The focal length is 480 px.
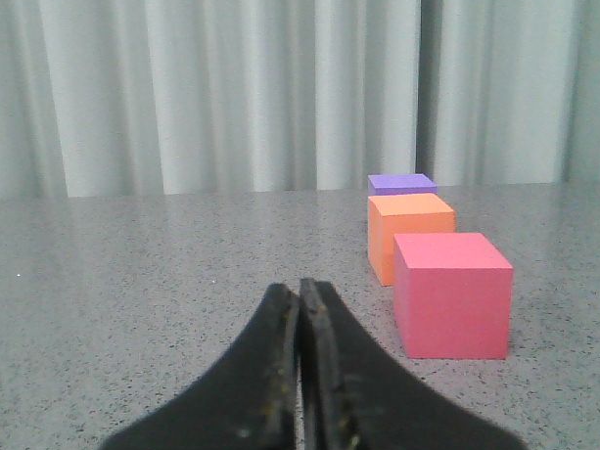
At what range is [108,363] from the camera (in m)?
0.31

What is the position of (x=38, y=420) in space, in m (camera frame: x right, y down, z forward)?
(-0.139, 0.104, 0.261)

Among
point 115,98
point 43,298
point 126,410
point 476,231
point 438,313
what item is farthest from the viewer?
point 115,98

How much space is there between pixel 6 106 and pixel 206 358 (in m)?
0.60

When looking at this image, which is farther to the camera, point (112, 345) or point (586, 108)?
point (586, 108)

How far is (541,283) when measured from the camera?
396 mm

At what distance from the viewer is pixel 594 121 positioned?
2.341 feet

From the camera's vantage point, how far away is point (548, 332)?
326 mm

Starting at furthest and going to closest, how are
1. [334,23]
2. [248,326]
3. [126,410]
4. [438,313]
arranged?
[334,23]
[438,313]
[126,410]
[248,326]

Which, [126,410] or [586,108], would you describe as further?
[586,108]

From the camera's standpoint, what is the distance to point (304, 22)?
0.66 meters

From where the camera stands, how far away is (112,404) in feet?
0.89

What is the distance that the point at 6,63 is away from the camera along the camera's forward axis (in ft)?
2.26

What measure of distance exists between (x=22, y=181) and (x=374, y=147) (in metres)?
0.54

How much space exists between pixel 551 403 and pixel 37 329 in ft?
1.11

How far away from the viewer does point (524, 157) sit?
28.12 inches

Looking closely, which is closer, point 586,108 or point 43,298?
point 43,298

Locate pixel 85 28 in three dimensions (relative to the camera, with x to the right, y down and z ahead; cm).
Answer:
(-29.9, -27.4, 66.2)

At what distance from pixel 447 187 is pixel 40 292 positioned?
53.9 centimetres

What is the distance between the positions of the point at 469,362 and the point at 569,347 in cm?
6.8

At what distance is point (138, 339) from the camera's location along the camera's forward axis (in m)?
0.33

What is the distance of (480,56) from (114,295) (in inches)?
22.81

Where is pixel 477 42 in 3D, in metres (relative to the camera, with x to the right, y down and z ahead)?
(0.248, -0.256, 0.669)
